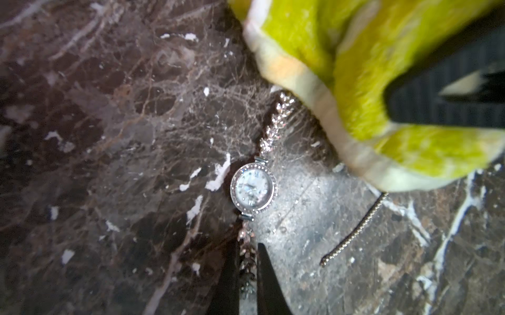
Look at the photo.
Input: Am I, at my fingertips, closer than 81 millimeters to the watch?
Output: yes
